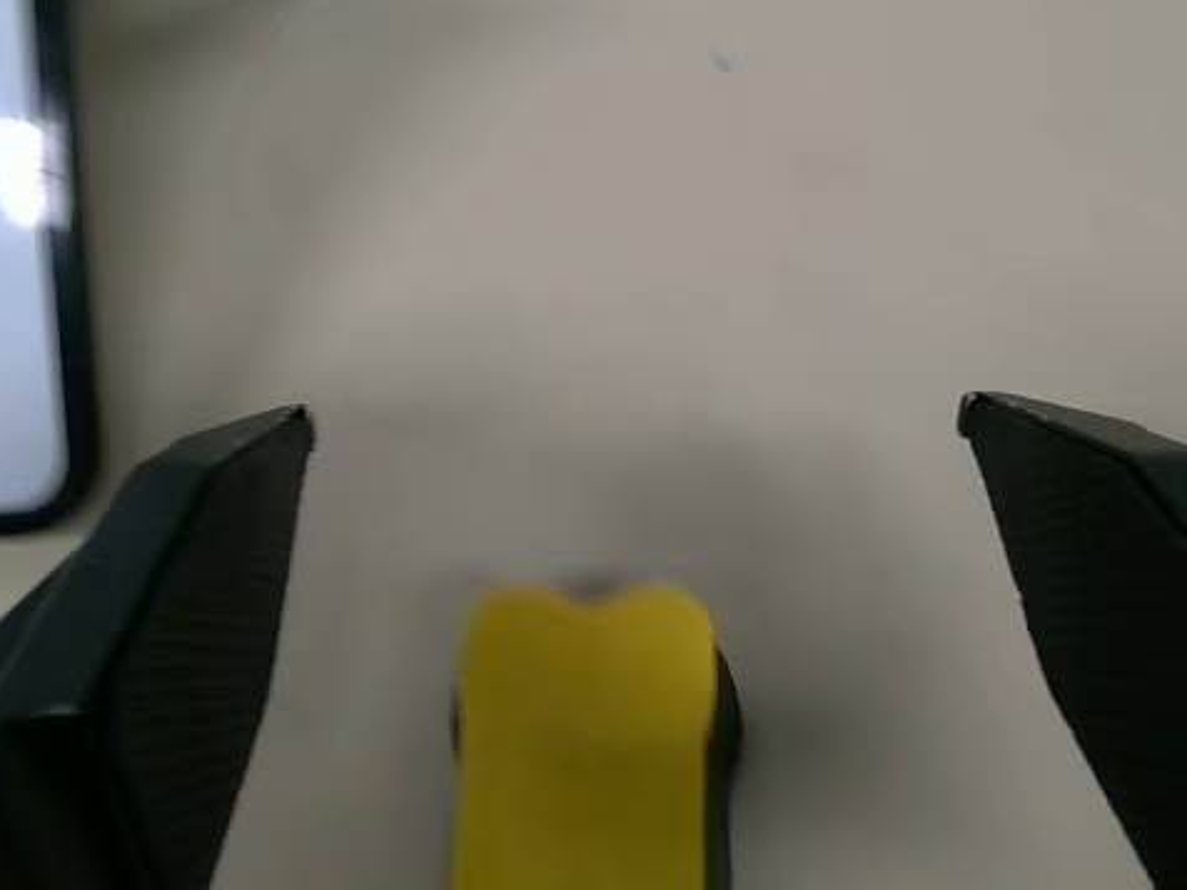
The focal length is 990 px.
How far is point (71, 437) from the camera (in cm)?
13.9
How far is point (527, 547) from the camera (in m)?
0.147
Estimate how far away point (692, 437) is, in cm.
15.2
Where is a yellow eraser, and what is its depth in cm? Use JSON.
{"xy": [589, 754], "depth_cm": 12.2}
